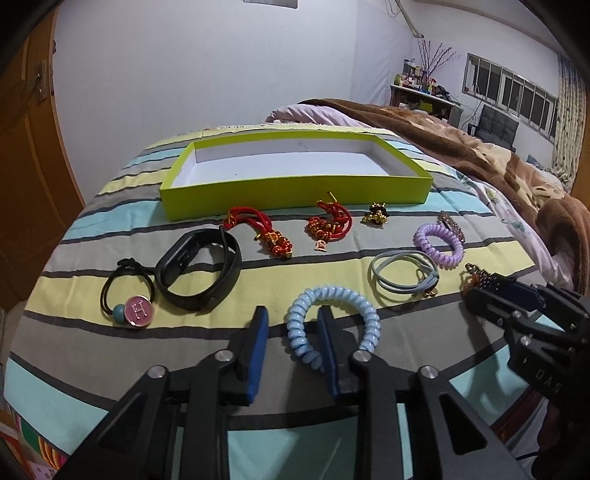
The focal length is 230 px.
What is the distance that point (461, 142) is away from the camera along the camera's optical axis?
767mm

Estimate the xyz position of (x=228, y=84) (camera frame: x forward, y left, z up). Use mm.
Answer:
(1012, 364, 982)

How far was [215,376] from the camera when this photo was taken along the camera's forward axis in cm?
6.7

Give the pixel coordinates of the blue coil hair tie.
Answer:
(333, 295)

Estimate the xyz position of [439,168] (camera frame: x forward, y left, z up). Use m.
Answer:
(0.311, -0.258, 0.147)

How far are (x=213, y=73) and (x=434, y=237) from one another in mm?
1357

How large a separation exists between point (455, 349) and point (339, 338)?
8.7 centimetres

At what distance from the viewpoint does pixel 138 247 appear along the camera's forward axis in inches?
6.45

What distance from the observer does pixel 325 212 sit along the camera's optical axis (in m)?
0.201

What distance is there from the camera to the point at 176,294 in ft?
0.441

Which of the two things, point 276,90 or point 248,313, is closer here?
point 248,313

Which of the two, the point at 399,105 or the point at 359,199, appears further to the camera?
the point at 399,105

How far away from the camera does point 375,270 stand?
0.479 feet

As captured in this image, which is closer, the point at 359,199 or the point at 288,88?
the point at 359,199

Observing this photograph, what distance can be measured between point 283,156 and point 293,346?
0.260m

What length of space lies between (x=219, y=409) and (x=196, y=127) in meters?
1.392

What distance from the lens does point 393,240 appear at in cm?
17.8

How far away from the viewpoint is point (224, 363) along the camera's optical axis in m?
0.073
